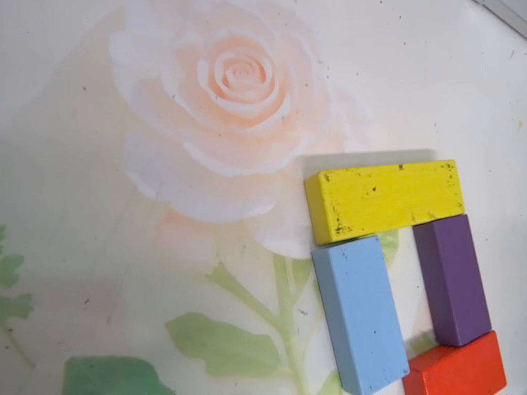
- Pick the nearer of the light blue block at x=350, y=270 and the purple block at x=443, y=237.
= light blue block
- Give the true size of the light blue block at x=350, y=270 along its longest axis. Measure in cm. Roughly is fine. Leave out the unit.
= 6
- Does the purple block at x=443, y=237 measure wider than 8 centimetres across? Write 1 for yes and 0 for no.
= 0
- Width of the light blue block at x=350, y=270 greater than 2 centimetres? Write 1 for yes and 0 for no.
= 1
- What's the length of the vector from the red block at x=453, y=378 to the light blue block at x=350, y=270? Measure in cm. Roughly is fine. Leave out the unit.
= 8
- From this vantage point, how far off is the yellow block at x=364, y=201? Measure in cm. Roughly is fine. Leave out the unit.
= 16
